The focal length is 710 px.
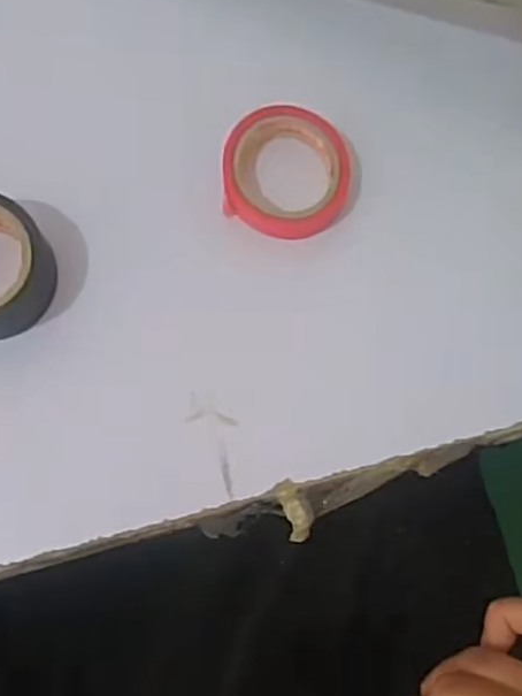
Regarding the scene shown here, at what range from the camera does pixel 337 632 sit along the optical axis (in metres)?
0.399

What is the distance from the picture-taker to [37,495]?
40.7 cm

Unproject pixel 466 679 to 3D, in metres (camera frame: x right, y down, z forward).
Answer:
(0.078, 0.127, 0.255)

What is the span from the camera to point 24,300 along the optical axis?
24.3cm

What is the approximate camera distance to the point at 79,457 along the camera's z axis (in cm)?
41.8

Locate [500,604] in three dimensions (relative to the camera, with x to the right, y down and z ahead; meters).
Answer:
(0.098, 0.106, 0.276)

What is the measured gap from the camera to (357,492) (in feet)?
0.831

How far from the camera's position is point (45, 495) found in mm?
409

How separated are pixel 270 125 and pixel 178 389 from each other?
211 millimetres

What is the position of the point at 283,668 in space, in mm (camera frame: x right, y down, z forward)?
(13, 188, 398)

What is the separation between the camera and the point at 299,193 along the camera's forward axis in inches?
10.14

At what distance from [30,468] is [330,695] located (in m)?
0.213

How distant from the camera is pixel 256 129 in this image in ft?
0.837

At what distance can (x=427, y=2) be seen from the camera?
25.7 centimetres
